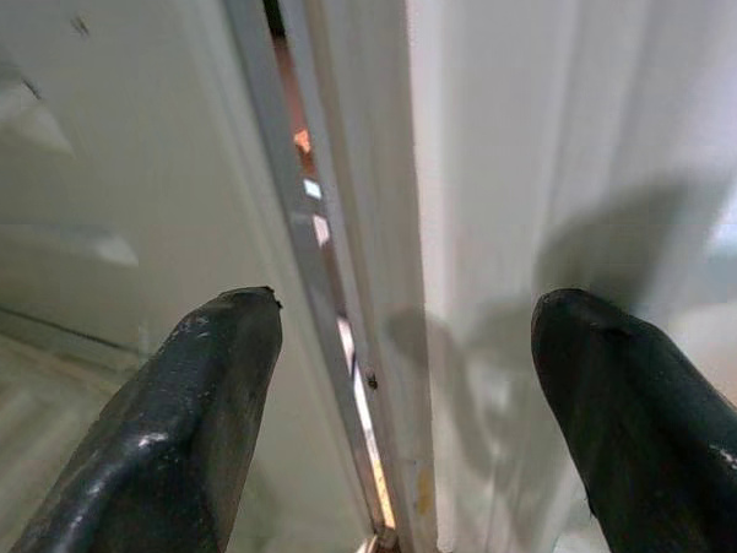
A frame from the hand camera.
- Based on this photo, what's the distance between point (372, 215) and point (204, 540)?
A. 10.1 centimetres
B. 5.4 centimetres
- A. 10.1 centimetres
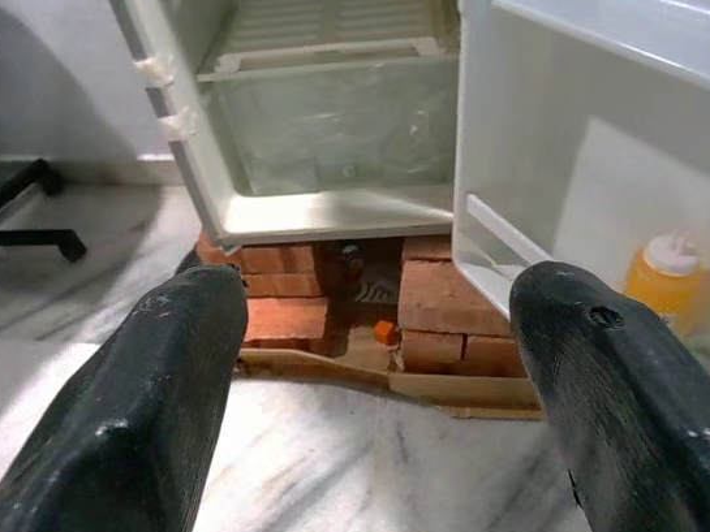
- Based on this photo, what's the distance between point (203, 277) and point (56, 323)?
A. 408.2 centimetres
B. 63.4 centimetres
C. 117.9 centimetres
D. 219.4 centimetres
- C. 117.9 centimetres
